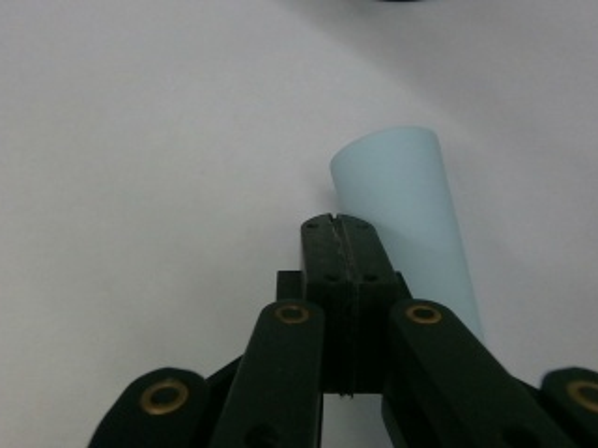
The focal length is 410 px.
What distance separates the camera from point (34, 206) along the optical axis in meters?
0.147

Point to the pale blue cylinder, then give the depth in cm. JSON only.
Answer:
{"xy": [406, 219], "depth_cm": 9.6}

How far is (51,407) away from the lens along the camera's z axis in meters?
0.126

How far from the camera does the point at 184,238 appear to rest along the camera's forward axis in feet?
0.443

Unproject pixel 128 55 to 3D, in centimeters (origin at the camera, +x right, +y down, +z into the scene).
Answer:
(-6.8, -6.7, 16.0)

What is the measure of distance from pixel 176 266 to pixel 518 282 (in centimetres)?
10.4

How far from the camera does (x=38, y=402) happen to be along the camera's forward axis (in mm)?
127

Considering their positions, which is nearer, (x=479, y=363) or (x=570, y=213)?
(x=479, y=363)

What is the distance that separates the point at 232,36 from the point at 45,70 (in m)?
0.078

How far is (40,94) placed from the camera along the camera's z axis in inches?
6.33

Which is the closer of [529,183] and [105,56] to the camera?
[529,183]

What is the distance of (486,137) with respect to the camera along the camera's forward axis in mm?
129

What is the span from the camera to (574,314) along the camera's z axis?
11.2 cm

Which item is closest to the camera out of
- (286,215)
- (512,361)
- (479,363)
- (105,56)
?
(479,363)

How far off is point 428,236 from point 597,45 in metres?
0.098

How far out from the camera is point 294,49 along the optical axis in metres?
0.149

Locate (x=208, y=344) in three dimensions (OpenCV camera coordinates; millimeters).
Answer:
(-28, 37, 124)

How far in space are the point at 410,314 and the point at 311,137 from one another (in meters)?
0.083
